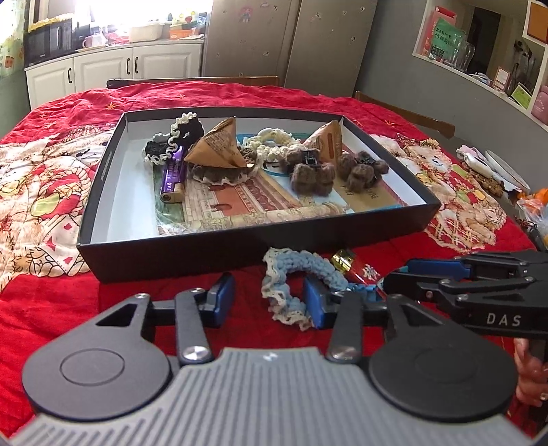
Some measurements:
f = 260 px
Prompt: need distance the purple lighter at <173, 175> to the black box tray at <171, 254>
Measure in cm. A rough figure will do.
Response: 9

Prompt: need distance pixel <244, 214> to pixel <188, 288>
Measure in cm. A rough figure will do.
Response: 8

Prompt: need distance pixel <169, 27> to pixel <321, 245>
Measure in cm. A rough figure will do.
Response: 187

Prompt: need distance pixel <343, 56> to pixel <418, 27>
Measure in cm. A rough figure will do.
Response: 49

